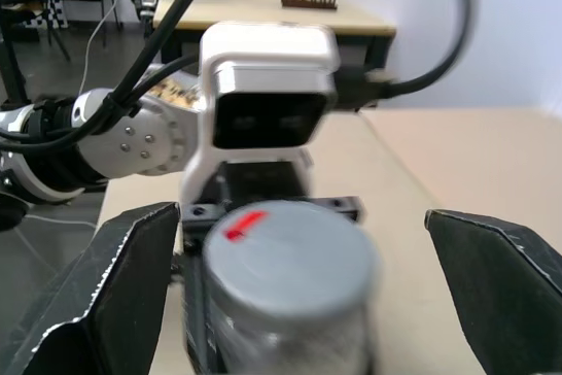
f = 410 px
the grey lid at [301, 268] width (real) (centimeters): 4.4
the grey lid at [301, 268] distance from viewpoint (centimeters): 10.1
